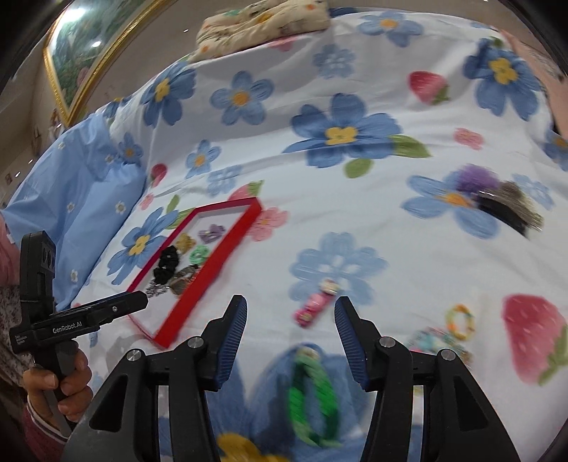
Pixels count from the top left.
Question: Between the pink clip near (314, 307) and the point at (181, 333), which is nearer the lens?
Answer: the pink clip near (314, 307)

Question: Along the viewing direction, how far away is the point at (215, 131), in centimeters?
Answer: 56.9 centimeters

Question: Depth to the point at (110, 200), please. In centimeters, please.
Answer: 60.9 centimeters

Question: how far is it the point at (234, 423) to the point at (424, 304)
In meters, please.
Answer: 0.204 meters

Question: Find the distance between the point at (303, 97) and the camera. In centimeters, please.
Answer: 47.9 centimeters

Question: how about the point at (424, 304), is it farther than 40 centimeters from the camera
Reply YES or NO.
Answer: NO

